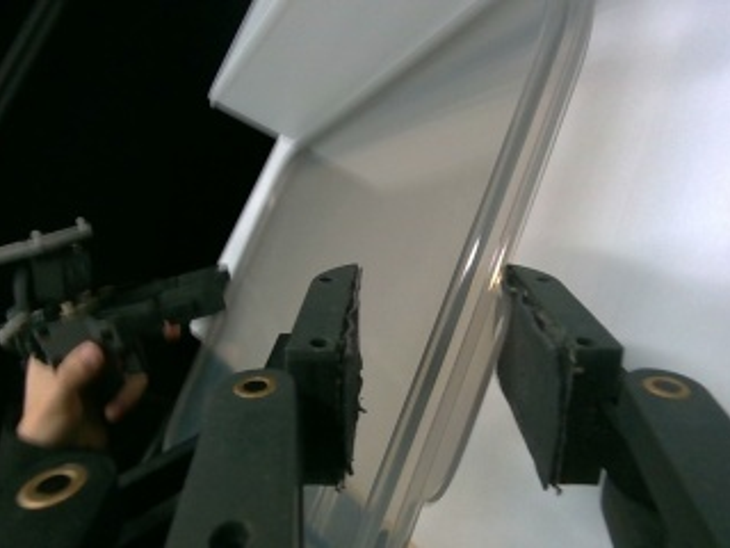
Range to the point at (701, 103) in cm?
approximately 10.7 centimetres
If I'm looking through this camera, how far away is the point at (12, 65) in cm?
approximately 103.0 centimetres
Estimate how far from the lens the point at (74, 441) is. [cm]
approximately 35.3 centimetres
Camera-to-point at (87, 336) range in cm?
approximately 32.9 centimetres
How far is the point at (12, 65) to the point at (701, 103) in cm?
approximately 127.4 centimetres
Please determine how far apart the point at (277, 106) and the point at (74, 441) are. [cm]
approximately 27.1 centimetres
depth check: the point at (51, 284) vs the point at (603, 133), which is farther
the point at (51, 284)
